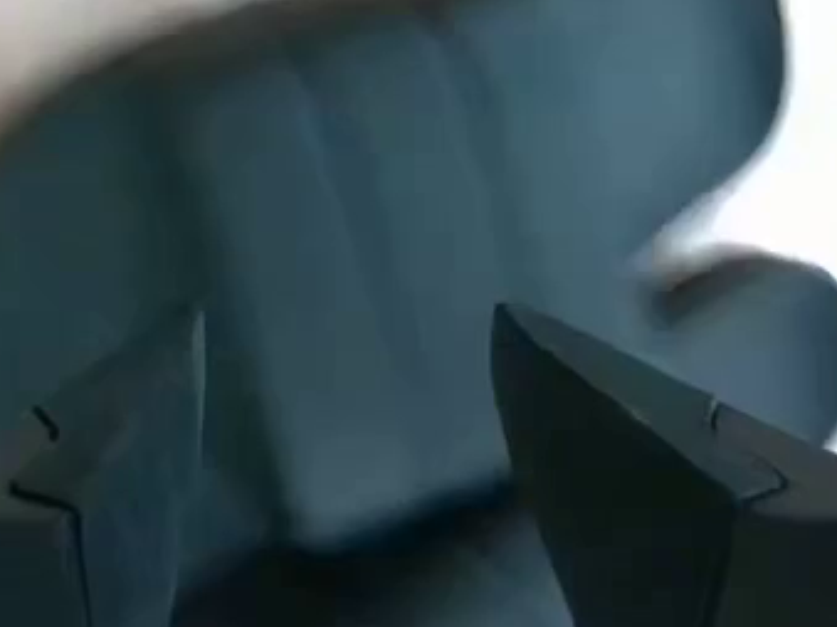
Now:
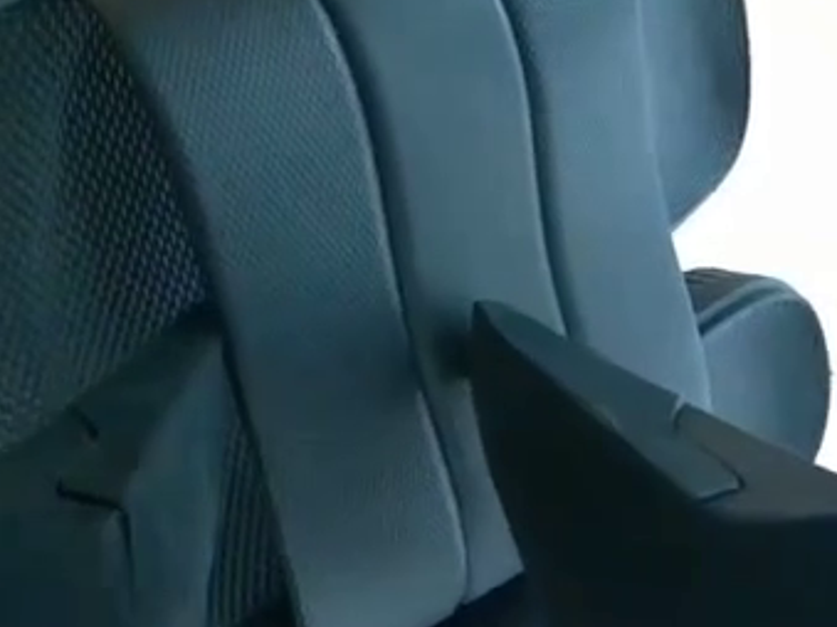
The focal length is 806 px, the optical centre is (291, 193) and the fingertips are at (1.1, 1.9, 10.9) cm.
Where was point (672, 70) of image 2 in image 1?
[691, 66]
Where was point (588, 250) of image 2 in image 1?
[559, 245]
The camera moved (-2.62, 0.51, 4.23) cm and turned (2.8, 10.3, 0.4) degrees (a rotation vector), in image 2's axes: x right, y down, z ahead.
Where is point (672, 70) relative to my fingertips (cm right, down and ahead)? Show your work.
In image 1: (691, 66)
Lens distortion: small
Corrected for the turn = (691, 66) rotated by (-2.8, -10.3, -0.4) degrees = (521, 111)
Parallax in x = 521 - 672 = -151 px
Pixels from centre = 521 - 291 = 230 px
Depth = (focal length * move right - pixels from centre * move ahead) / parallax = (806 * (-2.62) - 230 * 4.23) / (-151) = (-2111.72 - 972.9) / (-151) = -3084.62 / (-151) = 20.4 cm
Right of the camera = (x - centre x) * depth / focal length = (672 - 291) * 20.4 / 806 = 9.6 cm
Down from the camera = (y - centre y) * depth / focal length = (70 - 193) * 20.4 / 806 = -3.1 cm
From the fingertips = (right, down, depth) - fingertips = (9.6, -3.1, 20.4) - (1.1, 1.9, 10.9) = (8.5, -5.0, 9.5) cm
Between the fingers? no
